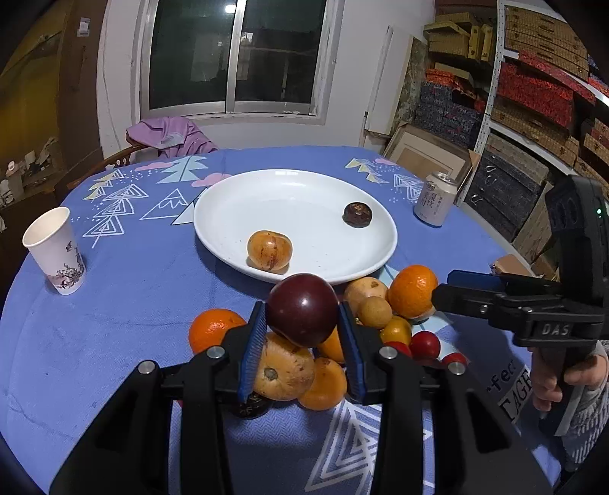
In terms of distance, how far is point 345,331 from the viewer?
0.326 ft

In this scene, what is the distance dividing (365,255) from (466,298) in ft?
0.528

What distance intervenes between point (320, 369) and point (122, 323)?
185 millimetres

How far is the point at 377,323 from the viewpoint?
166 millimetres

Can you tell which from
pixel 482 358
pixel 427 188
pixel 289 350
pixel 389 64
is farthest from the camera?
pixel 389 64

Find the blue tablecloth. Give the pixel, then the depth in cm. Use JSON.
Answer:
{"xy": [113, 297], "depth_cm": 18.5}

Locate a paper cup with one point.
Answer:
(55, 251)

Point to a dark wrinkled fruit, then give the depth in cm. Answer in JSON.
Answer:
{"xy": [357, 214], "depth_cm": 31.4}

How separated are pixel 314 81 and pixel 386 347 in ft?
5.264

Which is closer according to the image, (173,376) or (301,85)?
(173,376)

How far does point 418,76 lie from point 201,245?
70.16 inches

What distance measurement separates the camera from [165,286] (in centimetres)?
21.2

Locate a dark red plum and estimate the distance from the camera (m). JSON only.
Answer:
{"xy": [302, 309], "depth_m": 0.111}

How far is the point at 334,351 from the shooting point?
160 millimetres

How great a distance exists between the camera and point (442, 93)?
1.067 m

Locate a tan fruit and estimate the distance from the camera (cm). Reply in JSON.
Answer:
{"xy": [269, 249], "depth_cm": 20.9}

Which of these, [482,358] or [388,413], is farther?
[482,358]

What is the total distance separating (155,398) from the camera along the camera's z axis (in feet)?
0.171

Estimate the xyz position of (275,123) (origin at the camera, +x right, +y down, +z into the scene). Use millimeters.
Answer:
(-156, -763, 1244)

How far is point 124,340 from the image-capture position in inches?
6.11

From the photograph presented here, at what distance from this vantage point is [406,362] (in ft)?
0.229

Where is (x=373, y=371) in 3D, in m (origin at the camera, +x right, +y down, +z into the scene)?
(0.025, 0.042, 0.071)

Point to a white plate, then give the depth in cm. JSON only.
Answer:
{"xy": [228, 198], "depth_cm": 32.0}
